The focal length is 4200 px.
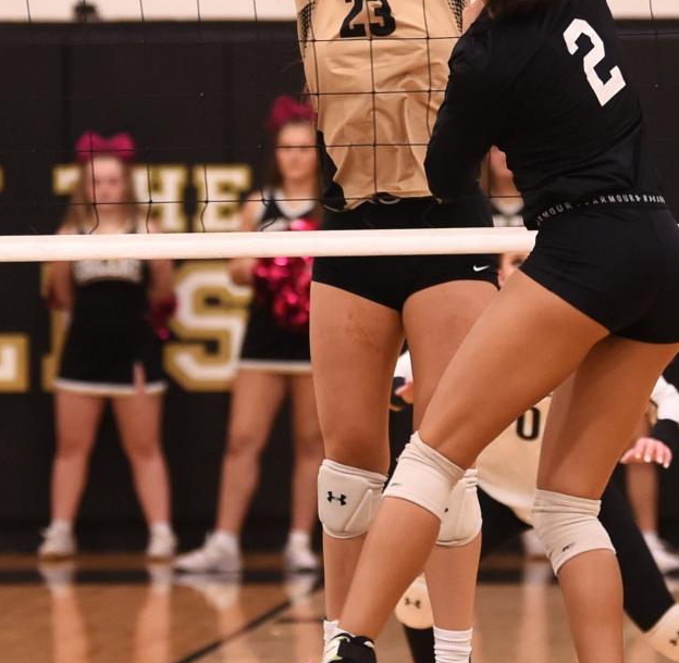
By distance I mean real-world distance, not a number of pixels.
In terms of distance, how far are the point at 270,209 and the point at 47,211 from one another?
163 cm

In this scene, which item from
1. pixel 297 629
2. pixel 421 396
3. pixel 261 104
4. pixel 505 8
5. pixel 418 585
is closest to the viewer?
pixel 505 8

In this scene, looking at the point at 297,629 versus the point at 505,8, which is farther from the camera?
the point at 297,629

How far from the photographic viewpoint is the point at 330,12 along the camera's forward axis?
1044 cm

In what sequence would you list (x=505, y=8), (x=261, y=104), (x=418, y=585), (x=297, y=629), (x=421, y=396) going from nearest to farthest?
(x=505, y=8), (x=421, y=396), (x=418, y=585), (x=297, y=629), (x=261, y=104)

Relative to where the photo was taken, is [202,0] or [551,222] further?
[202,0]

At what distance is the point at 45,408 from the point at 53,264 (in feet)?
2.73

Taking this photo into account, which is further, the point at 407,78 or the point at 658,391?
the point at 658,391

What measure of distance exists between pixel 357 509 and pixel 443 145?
6.33ft

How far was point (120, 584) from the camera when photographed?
1865cm

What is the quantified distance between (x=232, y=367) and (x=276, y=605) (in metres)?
2.61

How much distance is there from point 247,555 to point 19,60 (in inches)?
103

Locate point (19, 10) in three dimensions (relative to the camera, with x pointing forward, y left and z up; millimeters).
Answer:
(20957, 1605, 1610)

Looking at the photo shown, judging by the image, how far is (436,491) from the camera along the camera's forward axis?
857 cm

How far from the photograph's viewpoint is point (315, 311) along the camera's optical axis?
10206mm

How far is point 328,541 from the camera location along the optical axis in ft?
33.9

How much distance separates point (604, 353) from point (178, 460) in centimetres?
1141

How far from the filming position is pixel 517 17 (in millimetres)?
8446

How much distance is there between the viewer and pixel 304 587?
18396 millimetres

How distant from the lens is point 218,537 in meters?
19.2

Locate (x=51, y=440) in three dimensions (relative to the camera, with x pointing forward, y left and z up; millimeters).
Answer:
(20157, 1383, -525)

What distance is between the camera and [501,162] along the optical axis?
58.1 ft

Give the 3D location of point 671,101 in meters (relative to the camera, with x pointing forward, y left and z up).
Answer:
(19.01, -1.51, 1.04)
